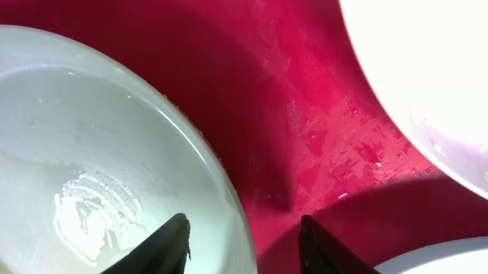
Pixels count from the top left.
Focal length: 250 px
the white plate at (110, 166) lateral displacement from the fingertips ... Left 6.1 centimeters.
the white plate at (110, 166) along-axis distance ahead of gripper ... 2.7 centimeters.
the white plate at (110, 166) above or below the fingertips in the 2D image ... Above.
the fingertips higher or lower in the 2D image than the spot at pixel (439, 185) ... Lower.
